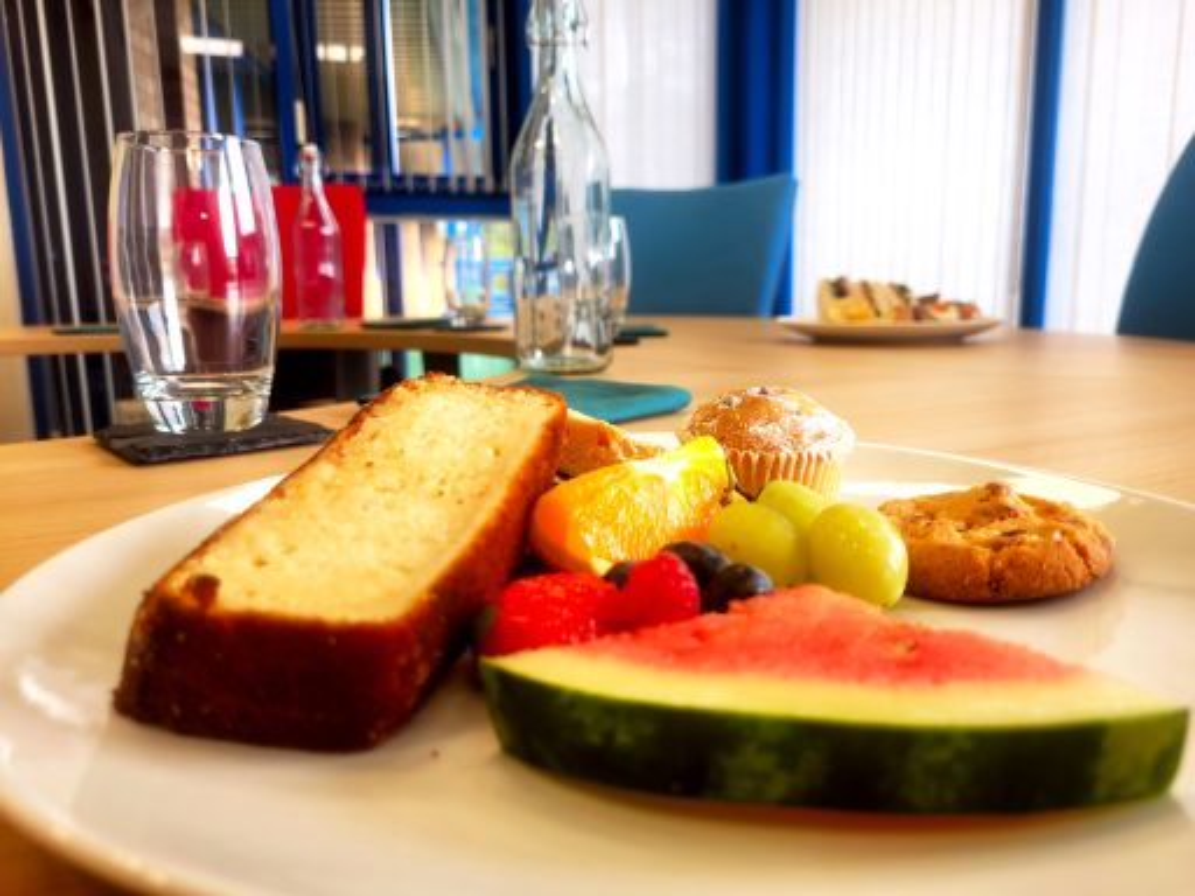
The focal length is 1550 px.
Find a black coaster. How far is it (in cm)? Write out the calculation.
Location: (206, 442)
Opposite edges: (101, 444), (330, 432)
Apparent span = √((330 - 101)² + (444 - 432)²) = 229 px
Actual span ≈ 9.1 cm
Depth = focal length · actual span / apparent span = 1550 · 9.1 / 229 = 61.6 cm
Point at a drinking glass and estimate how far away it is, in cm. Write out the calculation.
Location: (194, 276)
Opposite edges: (180, 131), (211, 430)
Apparent span = √((211 - 180)² + (430 - 131)²) = 301 px
Actual span ≈ 11.1 cm
Depth = focal length · actual span / apparent span = 1550 · 11.1 / 301 = 57.2 cm
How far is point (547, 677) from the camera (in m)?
0.322
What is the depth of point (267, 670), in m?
0.340
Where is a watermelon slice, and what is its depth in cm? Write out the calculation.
Location: (832, 712)
Opposite edges: (488, 691), (1182, 740)
Apparent span = √((1182 - 488)² + (740 - 691)²) = 696 px
Actual span ≈ 14.0 cm
Depth = focal length · actual span / apparent span = 1550 · 14.0 / 696 = 31.2 cm
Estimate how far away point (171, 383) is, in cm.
58.5
